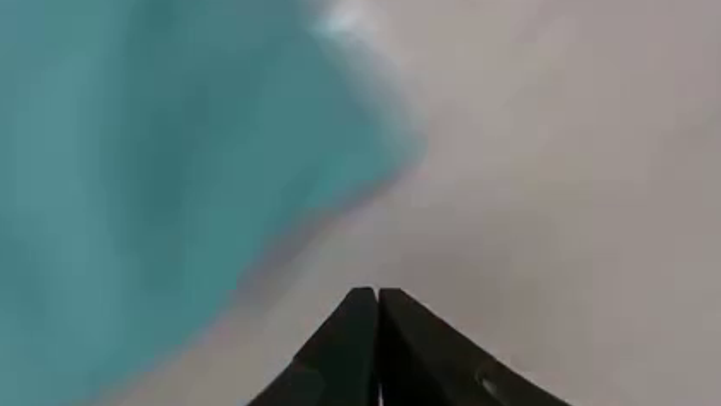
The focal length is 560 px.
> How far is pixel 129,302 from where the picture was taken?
7.2 inches.
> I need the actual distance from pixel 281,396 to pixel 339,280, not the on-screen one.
4.9 inches.
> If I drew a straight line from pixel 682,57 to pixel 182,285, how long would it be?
7.0 inches.
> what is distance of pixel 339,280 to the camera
7.4 inches.
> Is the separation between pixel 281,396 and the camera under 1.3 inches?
No.
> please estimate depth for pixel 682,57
7.2 inches.
